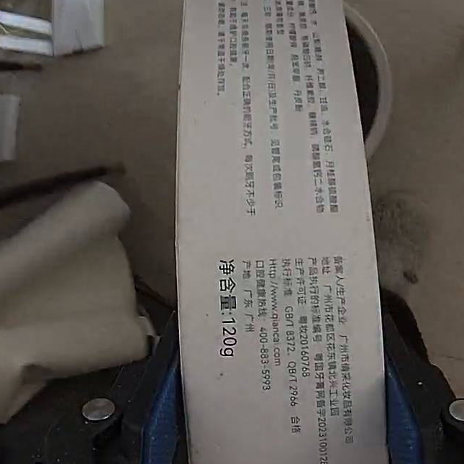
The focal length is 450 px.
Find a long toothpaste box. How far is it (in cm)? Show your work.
Pixel: (280, 298)
Endpoints: (178, 318), (380, 306)
Span in the image = sqrt((380 - 178)**2 + (318 - 306)**2) = 202 px
Physical span ~ 4.6 cm
Depth = focal length * physical span / span in the image = 450 * 4.6 / 202 = 10.2 cm
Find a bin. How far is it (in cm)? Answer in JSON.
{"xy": [374, 75], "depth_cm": 48.9}
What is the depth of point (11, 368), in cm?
46.9
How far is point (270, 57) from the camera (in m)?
0.109
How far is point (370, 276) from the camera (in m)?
0.101
